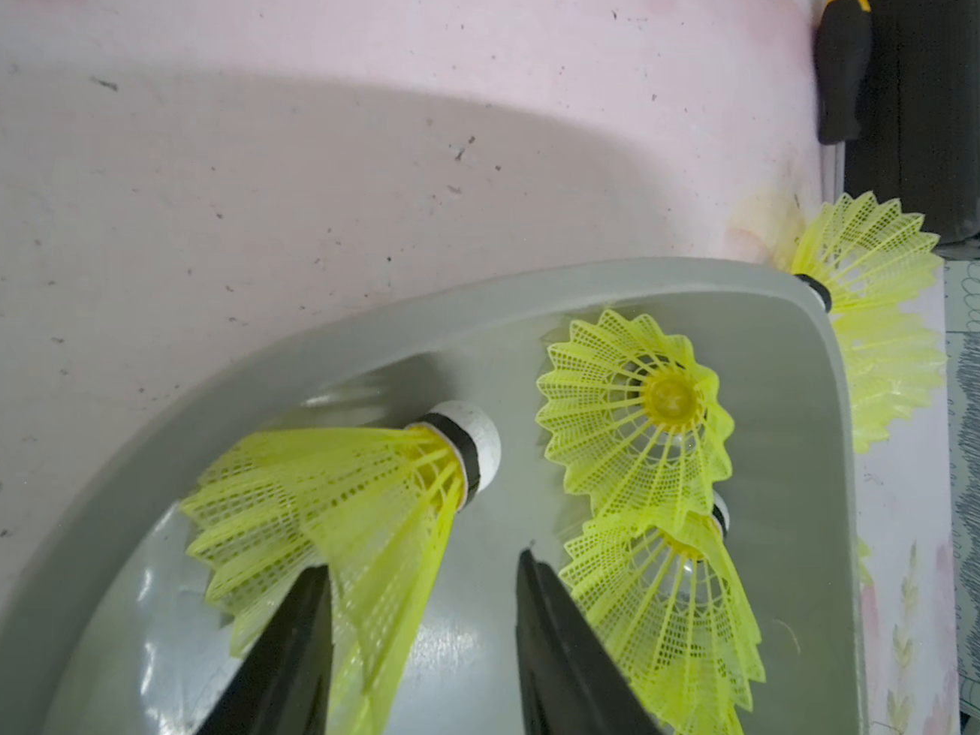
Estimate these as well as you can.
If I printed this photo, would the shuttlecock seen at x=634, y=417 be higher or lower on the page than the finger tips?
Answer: higher
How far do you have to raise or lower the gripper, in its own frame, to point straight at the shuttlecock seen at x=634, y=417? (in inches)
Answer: 0.8 inches down
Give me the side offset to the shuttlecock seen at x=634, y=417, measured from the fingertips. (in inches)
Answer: 2.8 inches to the right
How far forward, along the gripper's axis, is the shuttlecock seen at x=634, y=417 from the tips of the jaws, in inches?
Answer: 3.1 inches
